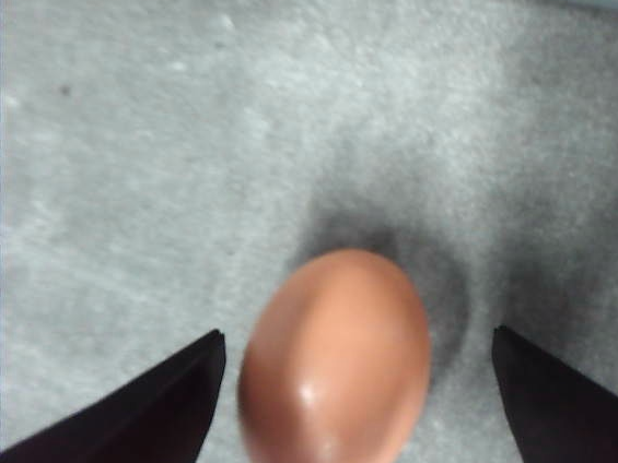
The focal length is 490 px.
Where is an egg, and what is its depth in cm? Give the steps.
Pixel: (333, 382)
Opposite edges: (242, 369), (429, 369)
Apparent span = 429 - 242 = 187 px
Real span ≈ 4.2 cm
Depth = focal length · real span / apparent span = 490 · 4.2 / 187 = 11.0 cm
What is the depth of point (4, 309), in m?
0.164
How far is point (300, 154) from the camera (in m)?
0.146
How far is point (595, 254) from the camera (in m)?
0.126
